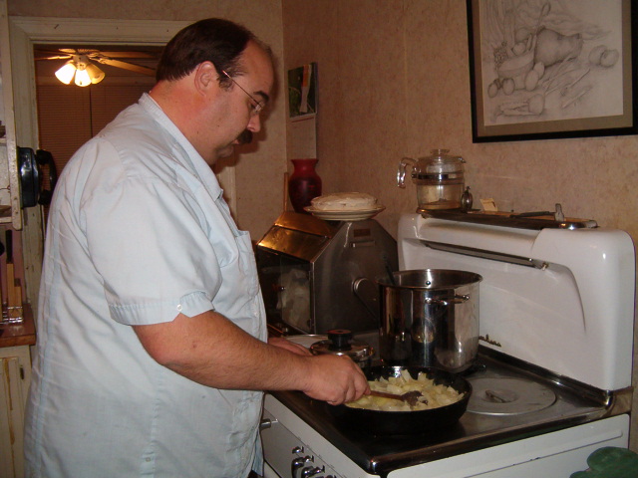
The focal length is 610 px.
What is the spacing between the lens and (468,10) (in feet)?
5.39

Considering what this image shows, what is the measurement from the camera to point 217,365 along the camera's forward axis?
0.96 m

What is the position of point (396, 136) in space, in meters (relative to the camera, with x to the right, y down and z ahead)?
(0.26, -0.35, 2.08)

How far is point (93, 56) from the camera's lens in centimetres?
438

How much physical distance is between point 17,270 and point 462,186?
6.67ft

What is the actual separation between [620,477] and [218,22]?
1091mm

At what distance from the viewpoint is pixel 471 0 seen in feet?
5.34

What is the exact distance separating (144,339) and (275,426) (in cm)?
60

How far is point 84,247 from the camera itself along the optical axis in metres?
1.03

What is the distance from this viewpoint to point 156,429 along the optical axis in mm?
1075

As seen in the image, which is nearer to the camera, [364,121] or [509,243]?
[509,243]

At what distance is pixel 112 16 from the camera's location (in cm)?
274

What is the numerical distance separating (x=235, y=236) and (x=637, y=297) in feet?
2.68

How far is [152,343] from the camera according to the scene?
0.93 meters

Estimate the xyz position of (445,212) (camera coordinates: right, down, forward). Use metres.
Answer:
(0.33, -0.07, 1.60)

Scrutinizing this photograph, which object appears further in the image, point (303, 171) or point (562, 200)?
point (303, 171)

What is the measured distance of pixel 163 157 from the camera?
1.03 metres

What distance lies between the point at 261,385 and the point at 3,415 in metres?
1.72

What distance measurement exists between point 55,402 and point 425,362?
78cm

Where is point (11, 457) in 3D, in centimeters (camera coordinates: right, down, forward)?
(-116, 82, 230)

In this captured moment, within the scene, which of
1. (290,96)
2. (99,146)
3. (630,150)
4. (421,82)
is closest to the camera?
(99,146)

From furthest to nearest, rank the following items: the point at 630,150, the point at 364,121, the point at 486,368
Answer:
1. the point at 364,121
2. the point at 486,368
3. the point at 630,150
